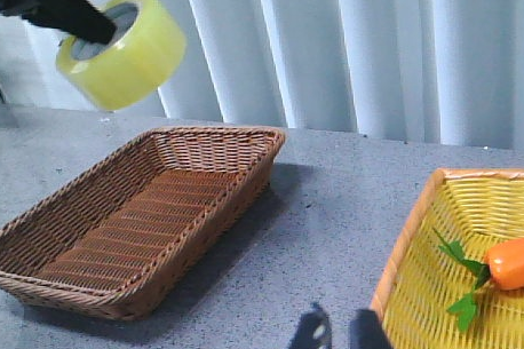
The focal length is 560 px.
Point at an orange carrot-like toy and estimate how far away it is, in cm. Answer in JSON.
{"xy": [515, 262], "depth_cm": 47.3}
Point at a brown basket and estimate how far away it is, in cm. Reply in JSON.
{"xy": [101, 250], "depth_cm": 66.1}
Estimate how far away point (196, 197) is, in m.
0.731
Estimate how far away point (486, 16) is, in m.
0.691
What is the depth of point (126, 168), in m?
0.774
